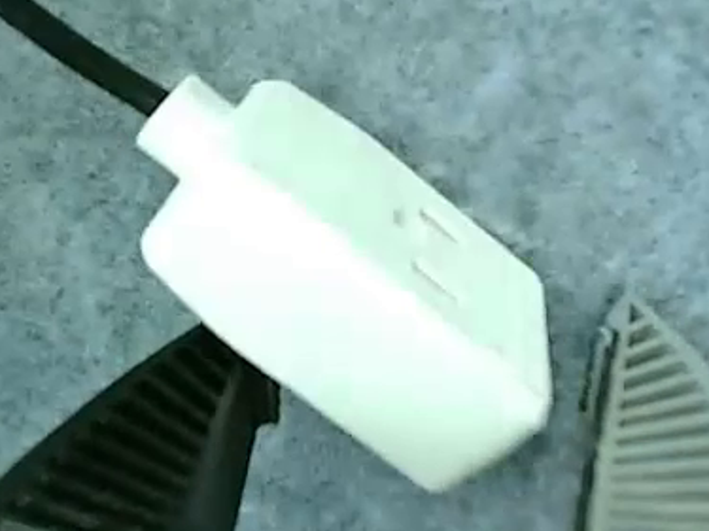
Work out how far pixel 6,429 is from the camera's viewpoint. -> 149 mm.
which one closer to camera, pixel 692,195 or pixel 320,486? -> Pixel 692,195.
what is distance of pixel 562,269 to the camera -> 124 mm.
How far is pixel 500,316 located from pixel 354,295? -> 21 mm.
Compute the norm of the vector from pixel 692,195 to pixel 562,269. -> 20 mm.
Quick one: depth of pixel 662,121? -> 115 mm.
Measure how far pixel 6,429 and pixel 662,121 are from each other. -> 117 mm.
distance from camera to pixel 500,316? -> 108 mm.
